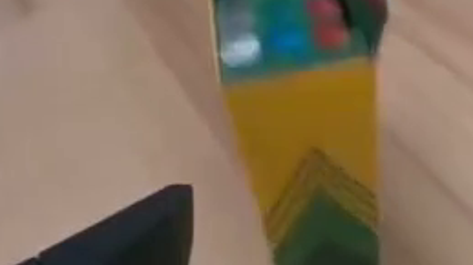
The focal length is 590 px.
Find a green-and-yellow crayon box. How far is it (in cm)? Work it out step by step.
Location: (296, 66)
Edge pixels: (220, 67), (376, 51)
Apparent span = √((376 - 220)² + (67 - 51)²) = 157 px
Real span ≈ 2.7 cm
Distance from the camera = focal length × real span / apparent span = 590 × 2.7 / 157 = 10.1 cm
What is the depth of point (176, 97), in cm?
23.5
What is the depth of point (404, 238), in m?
0.185
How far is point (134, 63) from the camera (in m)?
0.250
